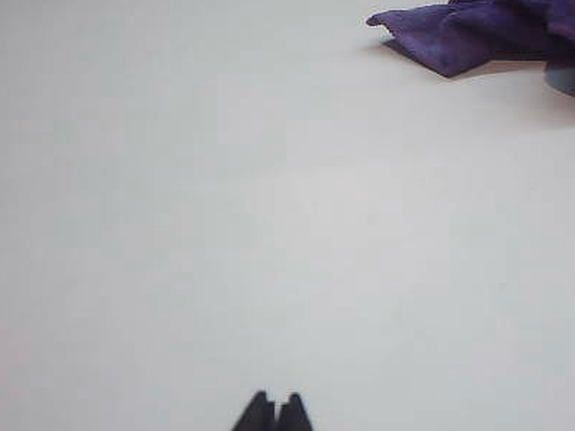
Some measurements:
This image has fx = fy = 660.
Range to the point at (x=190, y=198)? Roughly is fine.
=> 34 centimetres
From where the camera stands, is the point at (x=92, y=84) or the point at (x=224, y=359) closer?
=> the point at (x=224, y=359)
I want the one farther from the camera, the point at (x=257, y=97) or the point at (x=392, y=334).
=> the point at (x=257, y=97)
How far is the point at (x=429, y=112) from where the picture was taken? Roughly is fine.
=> 36 centimetres
